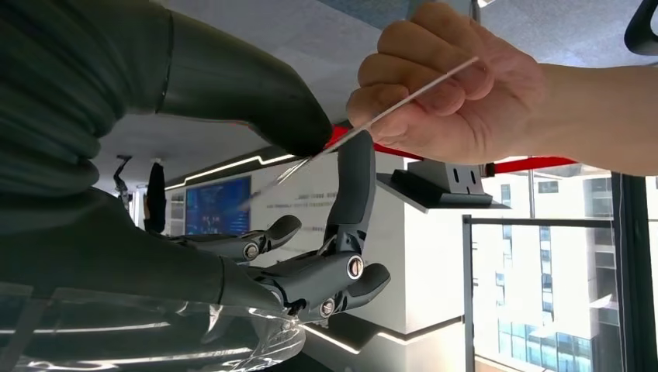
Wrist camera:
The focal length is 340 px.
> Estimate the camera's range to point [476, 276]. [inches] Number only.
159.7
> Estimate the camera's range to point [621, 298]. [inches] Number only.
110.4
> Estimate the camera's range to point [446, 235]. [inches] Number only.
152.8
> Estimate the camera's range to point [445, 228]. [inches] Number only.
152.0
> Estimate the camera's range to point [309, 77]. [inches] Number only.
108.7
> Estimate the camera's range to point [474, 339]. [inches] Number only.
157.7
